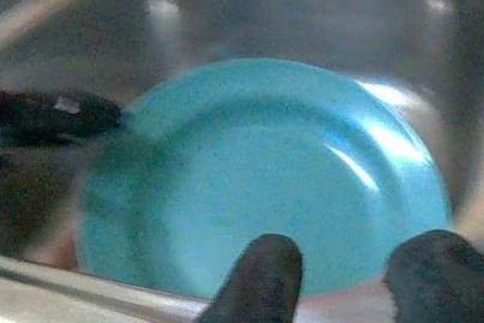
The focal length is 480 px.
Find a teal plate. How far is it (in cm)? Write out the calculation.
Location: (267, 178)
Edge pixels: (84, 183), (436, 171)
Apparent span = √((436 − 84)² + (183 − 171)²) = 352 px
True span ≈ 21.9 cm
Depth = focal length × true span ÷ apparent span = 480 × 21.9 ÷ 352 = 29.9 cm
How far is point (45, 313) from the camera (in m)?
0.171
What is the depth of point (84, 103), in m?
0.272
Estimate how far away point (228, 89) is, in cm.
33.9
